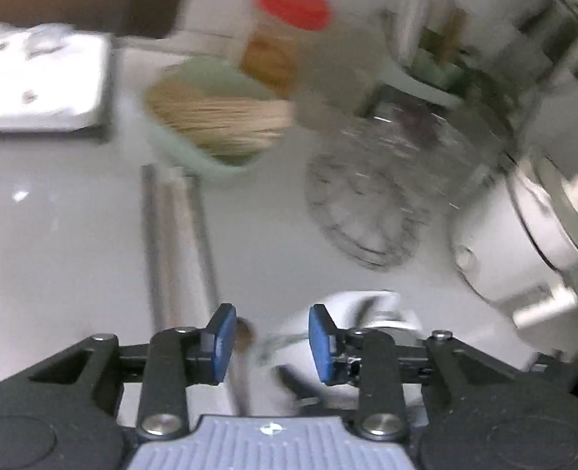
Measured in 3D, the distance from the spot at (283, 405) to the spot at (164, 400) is 278 millimetres.
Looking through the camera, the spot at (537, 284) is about 457 millimetres away.
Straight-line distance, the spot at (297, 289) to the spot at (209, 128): 184 millimetres.
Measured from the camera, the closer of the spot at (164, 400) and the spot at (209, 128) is the spot at (164, 400).
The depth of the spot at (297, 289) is 381 millimetres.
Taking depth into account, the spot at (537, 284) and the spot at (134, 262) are 523 millimetres apart.
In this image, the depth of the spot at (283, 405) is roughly 315 millimetres.
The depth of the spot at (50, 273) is 273 millimetres.
